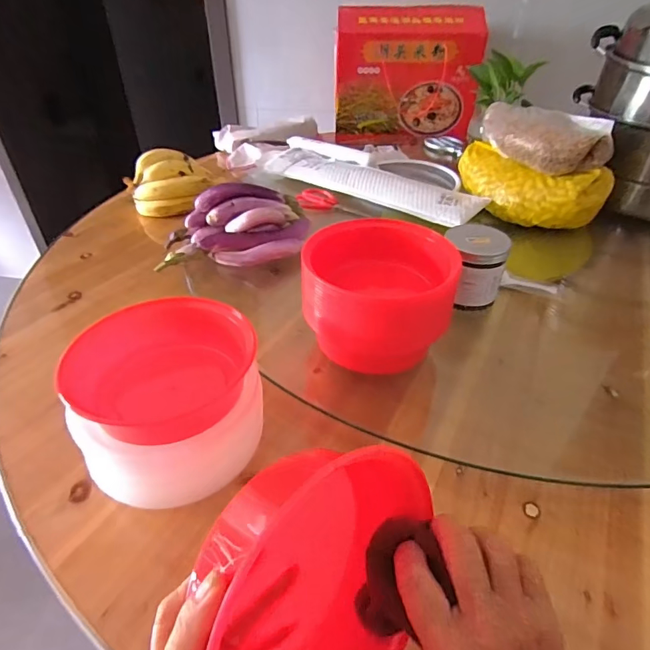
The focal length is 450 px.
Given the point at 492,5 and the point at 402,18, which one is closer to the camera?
the point at 402,18

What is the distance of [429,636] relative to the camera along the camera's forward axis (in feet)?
0.779

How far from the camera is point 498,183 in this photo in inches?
31.24

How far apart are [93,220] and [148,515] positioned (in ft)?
2.316

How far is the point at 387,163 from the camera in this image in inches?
40.28

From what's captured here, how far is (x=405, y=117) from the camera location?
1.227m

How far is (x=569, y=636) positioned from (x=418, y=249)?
366 mm

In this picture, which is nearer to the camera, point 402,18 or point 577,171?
point 577,171

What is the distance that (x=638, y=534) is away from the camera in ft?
1.303

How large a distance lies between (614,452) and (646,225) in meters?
0.607

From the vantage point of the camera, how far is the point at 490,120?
33.27 inches

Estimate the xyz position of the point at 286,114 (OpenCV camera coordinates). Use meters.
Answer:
(-0.142, -0.778, 1.654)

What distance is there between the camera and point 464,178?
0.861 metres

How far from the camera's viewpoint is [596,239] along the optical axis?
2.977 feet

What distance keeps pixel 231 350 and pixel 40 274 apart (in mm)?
482

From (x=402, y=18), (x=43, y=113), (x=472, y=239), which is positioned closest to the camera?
(x=472, y=239)

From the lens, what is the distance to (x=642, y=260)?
2.515 feet

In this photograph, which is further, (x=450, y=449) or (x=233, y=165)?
(x=233, y=165)

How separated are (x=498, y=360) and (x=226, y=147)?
97.8cm

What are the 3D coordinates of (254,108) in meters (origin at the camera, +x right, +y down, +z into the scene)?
(-0.237, -0.729, 1.508)

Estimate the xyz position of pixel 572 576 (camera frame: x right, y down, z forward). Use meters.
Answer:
(0.204, 0.208, 0.370)

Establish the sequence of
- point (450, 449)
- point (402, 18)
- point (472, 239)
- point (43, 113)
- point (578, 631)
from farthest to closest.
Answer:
point (43, 113)
point (402, 18)
point (472, 239)
point (450, 449)
point (578, 631)

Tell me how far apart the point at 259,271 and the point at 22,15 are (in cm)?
203.8
